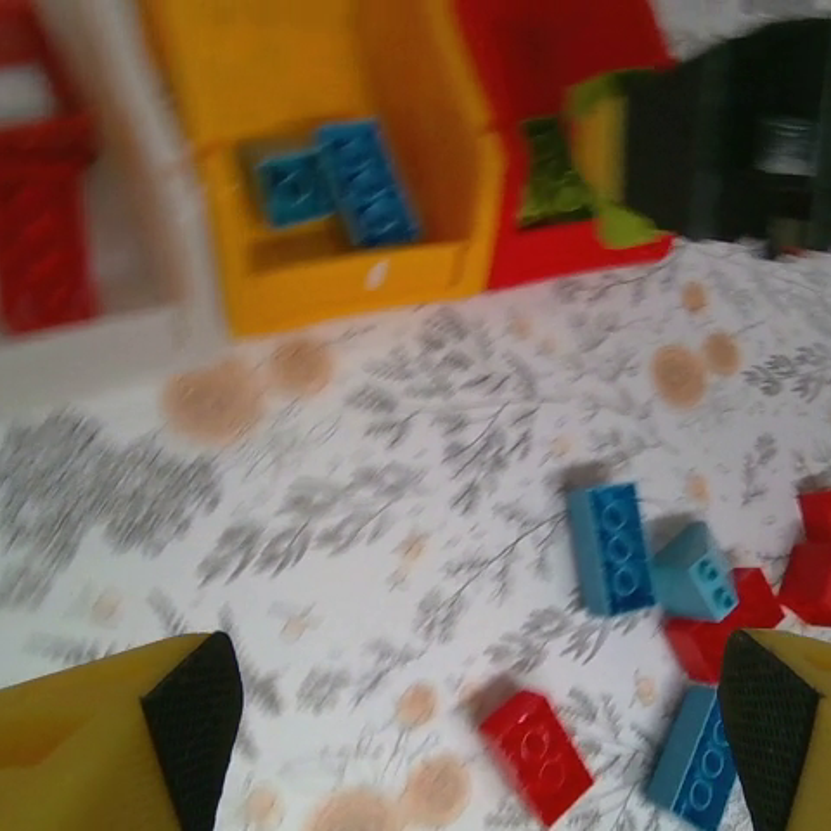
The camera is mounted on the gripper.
- sideways and up-down end effector shift to the yellow bin at (426, 130): Left 21mm, then up 55mm.
- approach-axis distance from the jaw tips to the yellow bin at (426, 130): 269mm.
